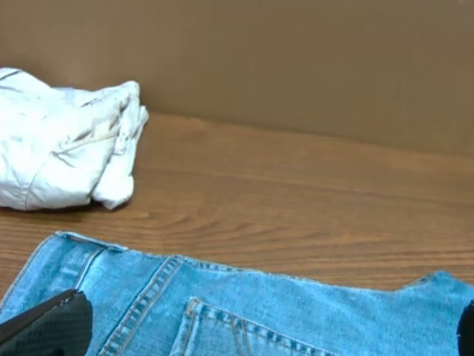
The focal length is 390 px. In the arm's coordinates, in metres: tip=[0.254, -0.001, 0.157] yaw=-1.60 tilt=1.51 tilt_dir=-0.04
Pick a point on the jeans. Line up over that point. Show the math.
Jeans: at (207, 325)
Going straight down, the gripper lands: below the image
Gap right in the image ≈ -0.023 m
Gap up in the image ≈ 0.118 m
Image right, in the arm's axes = (cos(yaw), sin(yaw)) = (cos(-1.60), sin(-1.60)) = (-0.029, -1.000)
Image up, in the arm's axes = (-sin(yaw), cos(yaw)) = (1.000, -0.029)
Move = gap right × image right + gap up × image up = -0.023 × (-0.029, -1.000) + 0.118 × (1.000, -0.029) = (0.119, 0.020) m
Goal = tip + move = (0.254, -0.001) + (0.119, 0.020) = (0.373, 0.019) m
Distance to move = √(0.119² + 0.020²) = 0.121 m
Lined up before moving (within 0.02 m)? 0.121 ≥ 0.02, so no
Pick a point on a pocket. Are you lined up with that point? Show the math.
Pocket: at (231, 354)
Going straight down, the gripper lands: below the image
Gap right in the image ≈ -0.005 m
Gap up in the image ≈ 0.097 m
Image right, in the arm's axes = (cos(yaw), sin(yaw)) = (cos(-1.60), sin(-1.60)) = (-0.029, -1.000)
Image up, in the arm's axes = (-sin(yaw), cos(yaw)) = (1.000, -0.029)
Move = gap right × image right + gap up × image up = -0.005 × (-0.029, -1.000) + 0.097 × (1.000, -0.029) = (0.097, 0.002) m
Goal = tip + move = (0.254, -0.001) + (0.097, 0.002) = (0.351, 0.001) m
Distance to move = √(0.097² + 0.002²) = 0.097 m
Lined up (within 0.02 m)? 0.097 ≥ 0.02, so no
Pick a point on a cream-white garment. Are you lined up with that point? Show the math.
Cream-white garment: at (17, 143)
Going straight down, the gripper lands: below the image
Gap right in the image ≈ -0.230 m
Gap up in the image ≈ 0.263 m
Image right, in the arm's axes = (cos(yaw), sin(yaw)) = (cos(-1.60), sin(-1.60)) = (-0.029, -1.000)
Image up, in the arm's axes = (-sin(yaw), cos(yaw)) = (1.000, -0.029)
Move = gap right × image right + gap up × image up = -0.230 × (-0.029, -1.000) + 0.263 × (1.000, -0.029) = (0.270, 0.222) m
Goal = tip + move = (0.254, -0.001) + (0.270, 0.222) = (0.524, 0.221) m
Distance to move = √(0.270² + 0.222²) = 0.350 m
Lined up (within 0.02 m)? 0.350 ≥ 0.02, so no
